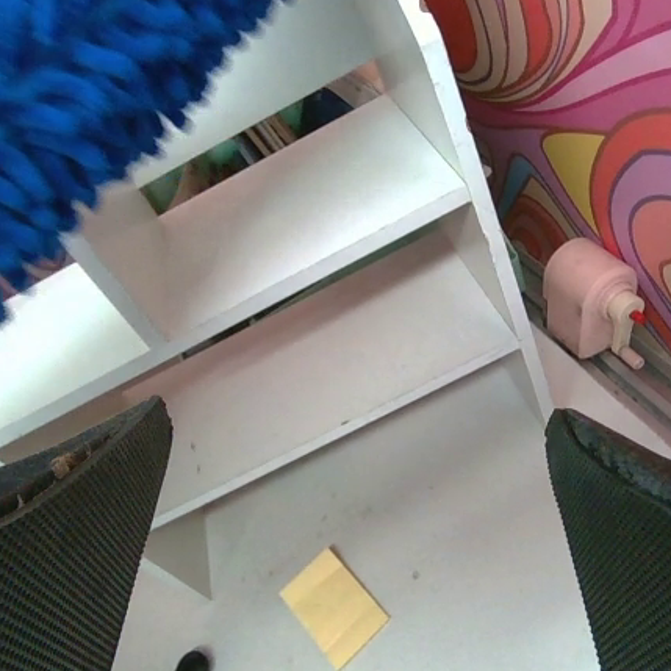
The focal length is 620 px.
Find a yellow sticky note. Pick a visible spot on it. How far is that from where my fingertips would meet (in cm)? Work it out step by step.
Where the fingertips would meet: pixel (357, 418), depth ≈ 14.9 cm
Yellow sticky note: pixel (326, 598), depth ≈ 47.0 cm
Ahead = object depth − fingertip depth = 47.0 − 14.9 = 32.1 cm
Right of the fingertips ≈ -2.8 cm
Down from the fingertips ≈ 17.5 cm
Straight-line distance = √(ahead² + right² + down²) = √(32.1² + (-2.8)² + 17.5²) = 36.7 cm
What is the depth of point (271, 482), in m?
0.57
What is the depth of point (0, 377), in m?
0.39
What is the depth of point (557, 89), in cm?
44.3
